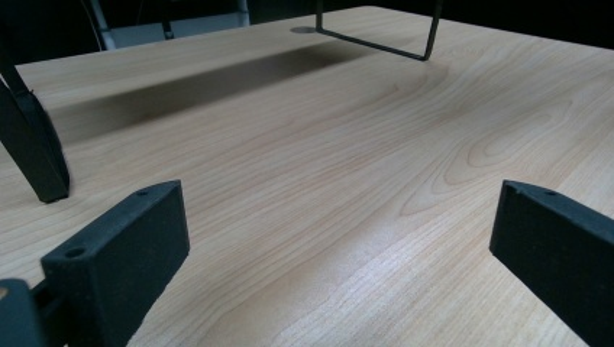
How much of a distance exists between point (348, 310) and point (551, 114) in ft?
0.874

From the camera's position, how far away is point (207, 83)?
0.328 metres

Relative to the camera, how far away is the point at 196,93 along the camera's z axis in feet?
1.004

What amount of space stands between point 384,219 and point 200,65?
0.970 feet

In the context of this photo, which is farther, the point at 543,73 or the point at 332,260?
the point at 543,73

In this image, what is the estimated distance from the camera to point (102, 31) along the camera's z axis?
1226 millimetres

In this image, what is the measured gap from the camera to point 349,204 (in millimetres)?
185

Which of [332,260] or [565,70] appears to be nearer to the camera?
[332,260]

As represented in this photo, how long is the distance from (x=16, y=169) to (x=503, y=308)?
295 millimetres

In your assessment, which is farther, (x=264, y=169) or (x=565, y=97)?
(x=565, y=97)

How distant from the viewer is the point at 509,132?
0.251m

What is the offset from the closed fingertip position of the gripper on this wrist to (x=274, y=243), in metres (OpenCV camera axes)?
(-0.026, 0.028, 0.049)

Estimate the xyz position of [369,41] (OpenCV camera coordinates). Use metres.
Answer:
(0.090, -0.190, 0.448)

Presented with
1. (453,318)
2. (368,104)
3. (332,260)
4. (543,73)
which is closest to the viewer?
(453,318)

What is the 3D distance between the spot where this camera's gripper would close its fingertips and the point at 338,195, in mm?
78

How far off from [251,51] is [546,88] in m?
0.341

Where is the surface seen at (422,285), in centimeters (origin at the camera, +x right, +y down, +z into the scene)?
(5.3, 5.1, 14.3)

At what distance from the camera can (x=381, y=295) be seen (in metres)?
0.139

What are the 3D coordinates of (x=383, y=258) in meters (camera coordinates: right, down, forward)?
(0.038, 0.041, 0.155)

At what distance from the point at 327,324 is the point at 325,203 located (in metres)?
0.072

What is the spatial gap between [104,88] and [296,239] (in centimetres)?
27.5

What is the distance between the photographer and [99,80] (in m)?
0.331

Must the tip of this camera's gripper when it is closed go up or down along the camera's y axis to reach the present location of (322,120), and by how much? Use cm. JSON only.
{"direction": "up", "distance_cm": 5.3}

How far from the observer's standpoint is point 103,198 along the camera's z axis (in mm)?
187

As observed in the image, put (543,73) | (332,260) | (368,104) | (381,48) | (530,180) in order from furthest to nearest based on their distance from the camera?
(381,48), (543,73), (368,104), (530,180), (332,260)

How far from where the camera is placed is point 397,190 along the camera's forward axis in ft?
0.640

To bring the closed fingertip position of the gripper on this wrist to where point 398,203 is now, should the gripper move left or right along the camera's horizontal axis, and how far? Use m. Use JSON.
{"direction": "right", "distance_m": 0.045}
